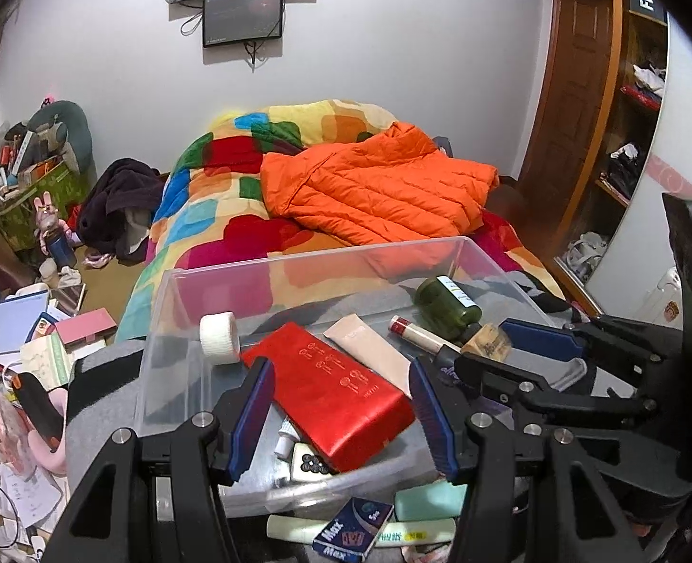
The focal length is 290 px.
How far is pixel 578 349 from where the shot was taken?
12.4 centimetres

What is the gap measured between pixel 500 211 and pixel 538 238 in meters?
0.339

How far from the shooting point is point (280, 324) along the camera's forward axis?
24.9 cm

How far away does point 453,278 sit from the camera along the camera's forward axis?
0.903 feet

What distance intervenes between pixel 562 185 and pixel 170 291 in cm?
234.7

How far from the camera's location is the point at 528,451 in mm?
61

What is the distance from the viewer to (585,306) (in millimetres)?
1106

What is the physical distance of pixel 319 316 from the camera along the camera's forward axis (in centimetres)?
25.7

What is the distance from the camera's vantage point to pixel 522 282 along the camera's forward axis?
0.327m

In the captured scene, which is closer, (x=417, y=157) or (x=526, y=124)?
(x=417, y=157)

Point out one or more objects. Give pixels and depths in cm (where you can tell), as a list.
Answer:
- mint case (431, 503): 12.8 cm
- blue Max box (353, 529): 11.0 cm
- red box (329, 391): 16.5 cm
- green bottle (448, 305): 23.2 cm
- pale tube (295, 529): 11.6 cm
- clear plastic bin (295, 267)

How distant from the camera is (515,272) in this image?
1.151 feet

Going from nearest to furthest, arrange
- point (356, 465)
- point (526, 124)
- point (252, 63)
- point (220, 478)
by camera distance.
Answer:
1. point (220, 478)
2. point (356, 465)
3. point (252, 63)
4. point (526, 124)

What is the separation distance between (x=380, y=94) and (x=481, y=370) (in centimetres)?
179.1

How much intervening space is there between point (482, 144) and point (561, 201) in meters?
0.736

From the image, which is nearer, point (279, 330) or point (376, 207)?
point (279, 330)

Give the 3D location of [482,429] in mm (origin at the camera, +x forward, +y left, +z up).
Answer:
(68, -38, -41)

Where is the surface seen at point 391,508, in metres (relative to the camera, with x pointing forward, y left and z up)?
(0.127, -0.026, -0.128)
